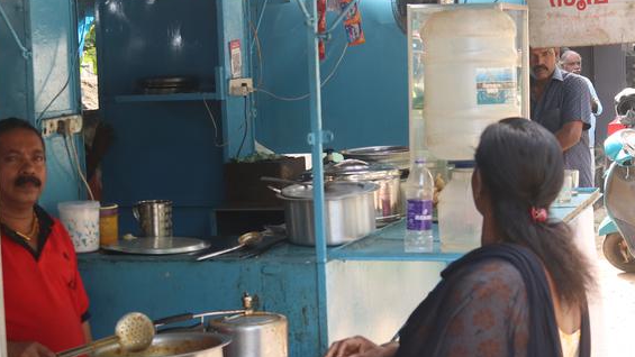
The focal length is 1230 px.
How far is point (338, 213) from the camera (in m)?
4.984
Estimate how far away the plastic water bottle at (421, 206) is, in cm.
480.9
